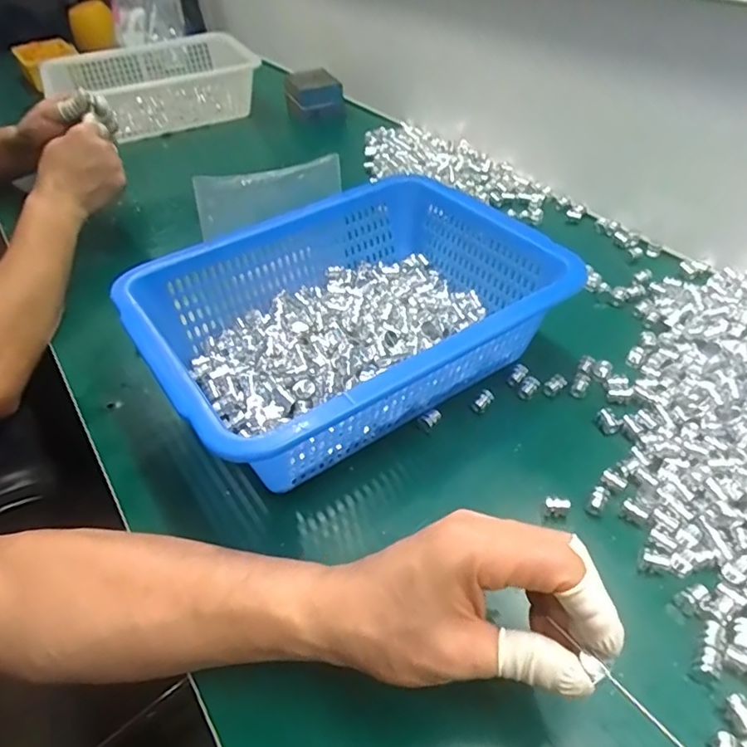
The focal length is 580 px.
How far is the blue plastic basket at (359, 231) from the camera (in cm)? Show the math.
Edges: (201, 443), (556, 243)
Actual size ≈ 32.6 cm
Size in pixels = √((556 - 201)² + (443 - 243)²) = 407 px
Depth = focal length · actual size / size in pixels = 580 · 32.6 / 407 = 46.5 cm
